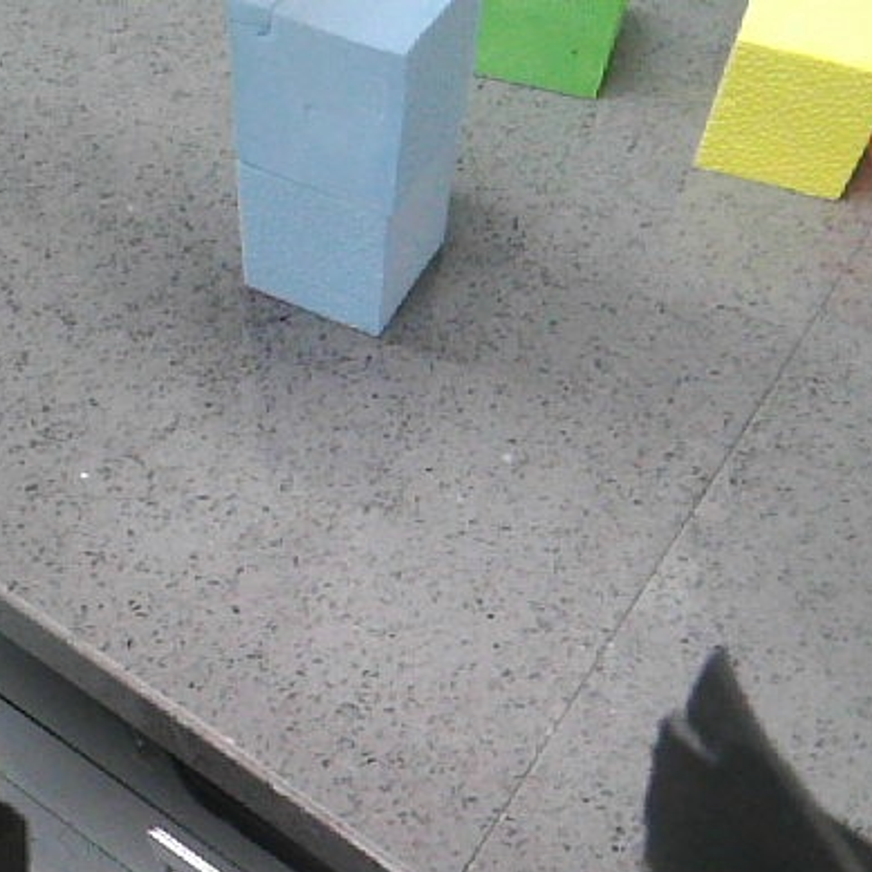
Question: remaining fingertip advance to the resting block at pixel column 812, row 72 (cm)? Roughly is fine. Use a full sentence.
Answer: Looking down the gripper's axis, the fingertips are behind the resting block at pixel column 812, row 72 by 36 centimetres.

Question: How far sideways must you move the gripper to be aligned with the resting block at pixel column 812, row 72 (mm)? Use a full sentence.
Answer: Taken left-right from the claw, the resting block at pixel column 812, row 72 is located 187 millimetres to the right.

